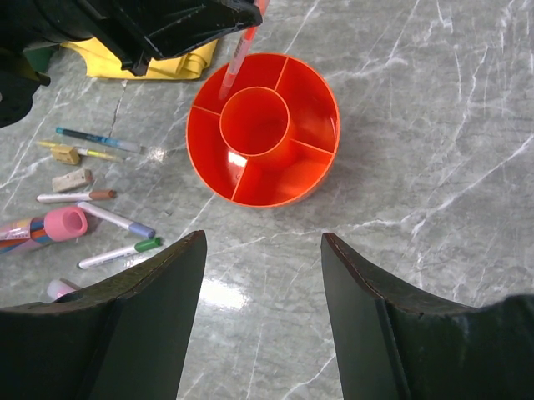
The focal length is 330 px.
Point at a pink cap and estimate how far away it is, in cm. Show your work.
Position in the image: (65, 224)
Endpoints: (62, 208), (69, 239)
Size in pixels = √((69 − 62)² + (239 − 208)²) = 32 px
Actual size ≈ 4.1 cm
Distance from the camera = focal length × actual size / size in pixels = 330 × 4.1 / 32 = 42.3 cm
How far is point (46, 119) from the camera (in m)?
0.485
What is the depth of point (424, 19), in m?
0.381
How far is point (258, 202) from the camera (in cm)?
34.6
